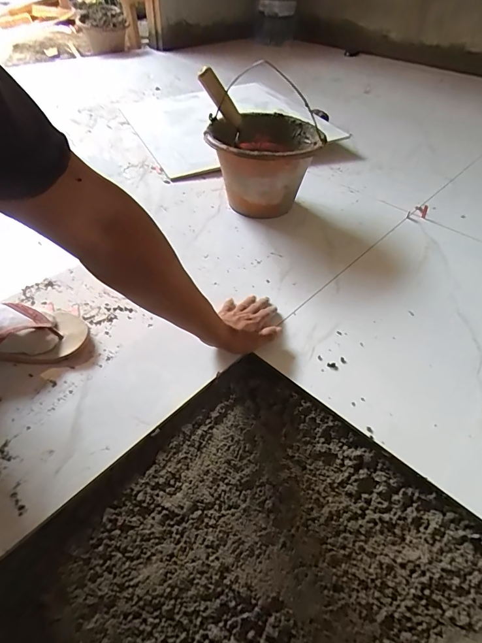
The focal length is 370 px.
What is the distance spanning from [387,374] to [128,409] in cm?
38.3

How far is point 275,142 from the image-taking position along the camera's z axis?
0.929m

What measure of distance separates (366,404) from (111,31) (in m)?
2.655

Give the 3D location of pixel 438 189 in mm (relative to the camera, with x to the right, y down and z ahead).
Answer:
(586, -391, 1096)

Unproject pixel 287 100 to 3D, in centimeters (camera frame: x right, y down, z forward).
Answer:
(18.7, -88.3, 148.0)

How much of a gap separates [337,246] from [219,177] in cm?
39.6

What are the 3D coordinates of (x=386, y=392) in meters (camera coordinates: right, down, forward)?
(0.212, 0.103, 0.536)

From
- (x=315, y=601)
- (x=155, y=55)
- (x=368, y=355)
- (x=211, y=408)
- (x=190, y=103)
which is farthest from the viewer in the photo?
(x=155, y=55)

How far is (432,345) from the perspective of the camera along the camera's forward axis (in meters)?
0.605

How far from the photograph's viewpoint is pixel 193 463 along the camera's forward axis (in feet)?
1.562

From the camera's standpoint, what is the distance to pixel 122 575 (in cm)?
39.5

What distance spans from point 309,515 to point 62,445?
31.6cm

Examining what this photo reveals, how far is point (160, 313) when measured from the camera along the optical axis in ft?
1.541

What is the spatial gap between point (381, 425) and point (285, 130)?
0.745m

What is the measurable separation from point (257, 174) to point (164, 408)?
1.792 feet

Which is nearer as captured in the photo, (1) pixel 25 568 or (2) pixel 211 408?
(1) pixel 25 568

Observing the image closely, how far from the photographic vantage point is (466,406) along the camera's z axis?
0.530 m

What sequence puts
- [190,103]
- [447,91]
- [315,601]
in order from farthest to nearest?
[447,91] → [190,103] → [315,601]

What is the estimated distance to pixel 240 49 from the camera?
2.198 metres

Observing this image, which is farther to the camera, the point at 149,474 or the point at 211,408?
the point at 211,408

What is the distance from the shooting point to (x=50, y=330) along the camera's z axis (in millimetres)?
562

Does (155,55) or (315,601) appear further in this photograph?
(155,55)

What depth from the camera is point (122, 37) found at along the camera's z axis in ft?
7.471
